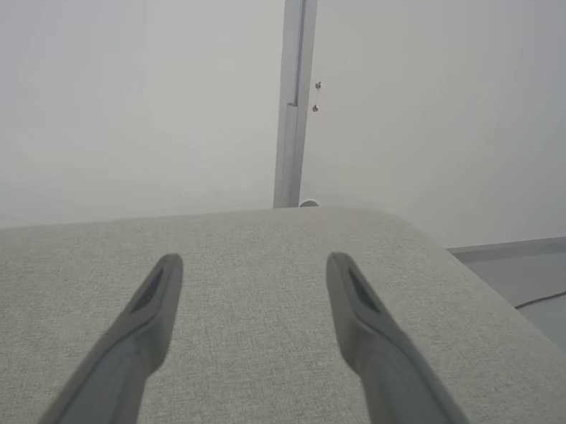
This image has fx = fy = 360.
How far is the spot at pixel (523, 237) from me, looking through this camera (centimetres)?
Approx. 97.2 centimetres.
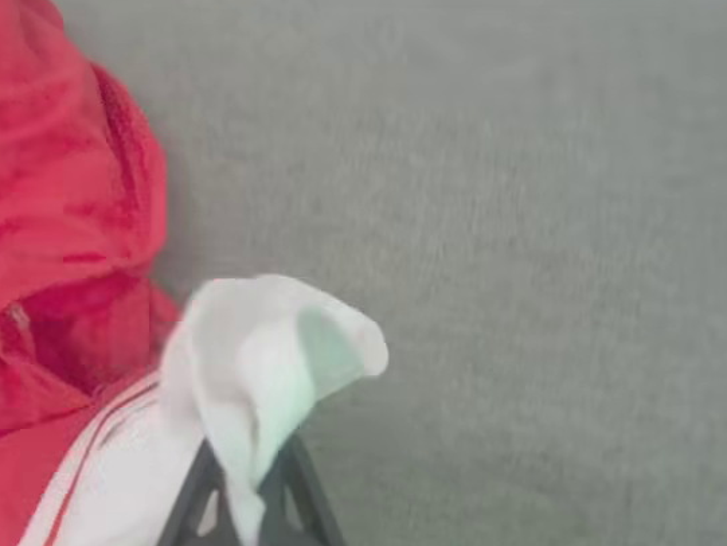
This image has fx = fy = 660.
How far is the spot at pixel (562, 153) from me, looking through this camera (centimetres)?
Approx. 26.5 centimetres.
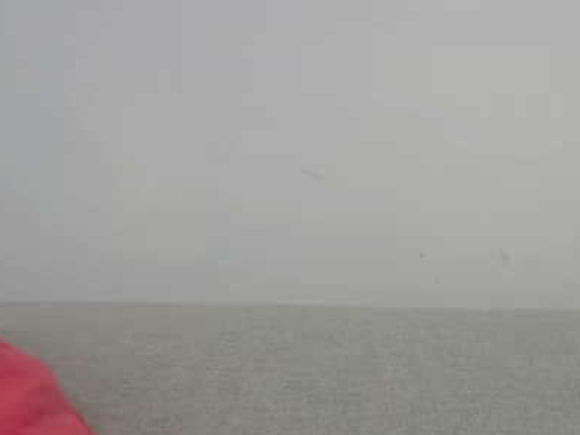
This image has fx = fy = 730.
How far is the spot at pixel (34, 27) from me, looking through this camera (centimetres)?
Approx. 53.5 centimetres.
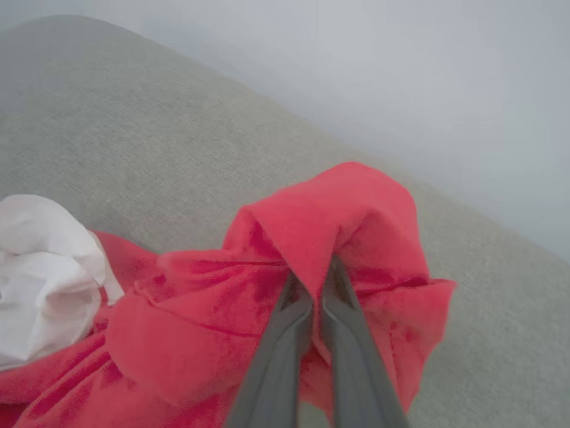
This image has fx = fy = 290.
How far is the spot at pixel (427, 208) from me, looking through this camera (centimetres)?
Approx. 27.3 centimetres.
